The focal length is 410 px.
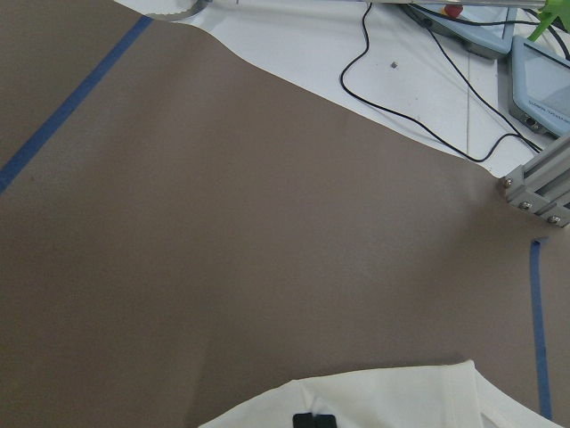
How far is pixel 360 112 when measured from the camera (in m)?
0.563

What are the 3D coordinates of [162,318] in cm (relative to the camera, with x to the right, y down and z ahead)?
(-7.2, 6.0, 24.4)

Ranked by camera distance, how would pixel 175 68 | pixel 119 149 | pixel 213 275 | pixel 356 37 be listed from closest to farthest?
1. pixel 213 275
2. pixel 119 149
3. pixel 175 68
4. pixel 356 37

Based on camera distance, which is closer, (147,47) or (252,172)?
(252,172)

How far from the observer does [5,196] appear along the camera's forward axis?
25.1 cm

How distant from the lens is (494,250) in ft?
1.183

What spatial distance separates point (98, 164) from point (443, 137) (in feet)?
1.560

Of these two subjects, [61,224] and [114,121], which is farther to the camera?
[114,121]

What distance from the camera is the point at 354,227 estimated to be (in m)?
0.324

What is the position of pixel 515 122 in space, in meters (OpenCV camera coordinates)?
(0.374, -0.153, 0.673)

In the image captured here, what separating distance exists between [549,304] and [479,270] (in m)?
0.070

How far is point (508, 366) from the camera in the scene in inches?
12.01

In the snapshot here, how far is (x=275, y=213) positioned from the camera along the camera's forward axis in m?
0.307

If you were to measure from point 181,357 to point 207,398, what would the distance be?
0.089 feet

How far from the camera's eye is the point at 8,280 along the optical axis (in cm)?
22.9

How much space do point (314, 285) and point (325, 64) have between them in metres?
0.404

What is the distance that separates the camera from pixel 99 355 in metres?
0.224

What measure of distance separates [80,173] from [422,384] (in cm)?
26.7

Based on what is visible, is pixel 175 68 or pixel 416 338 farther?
pixel 175 68

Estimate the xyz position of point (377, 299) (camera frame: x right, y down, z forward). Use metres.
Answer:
(0.066, 0.059, 0.298)

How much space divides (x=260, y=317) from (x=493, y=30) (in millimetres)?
747

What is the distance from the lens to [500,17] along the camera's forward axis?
78.9 cm

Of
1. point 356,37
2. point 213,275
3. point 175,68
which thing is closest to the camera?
point 213,275
